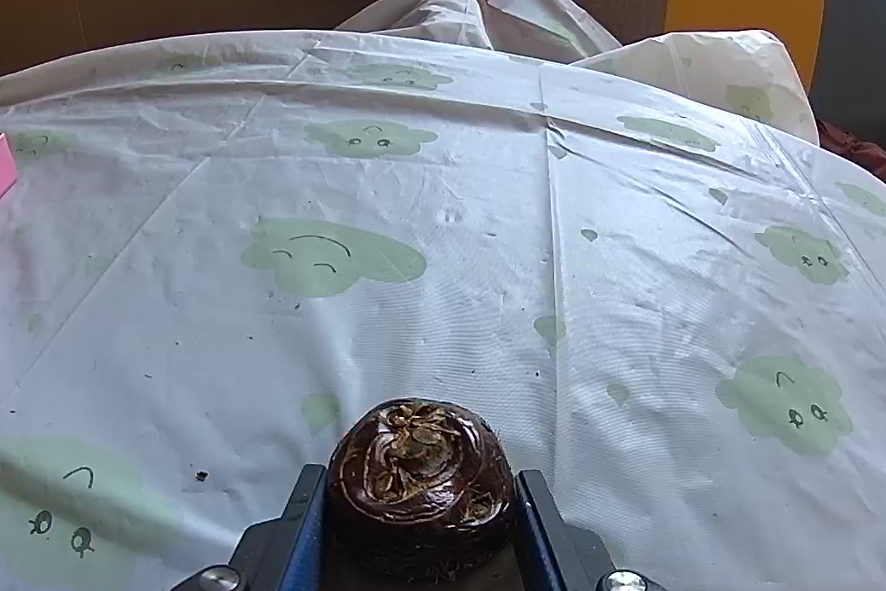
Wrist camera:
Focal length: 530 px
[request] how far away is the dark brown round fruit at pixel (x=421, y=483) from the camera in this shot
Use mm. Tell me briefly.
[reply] Somewhere near 104 mm.
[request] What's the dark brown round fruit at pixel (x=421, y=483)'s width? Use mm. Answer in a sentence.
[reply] That'd be about 39 mm.
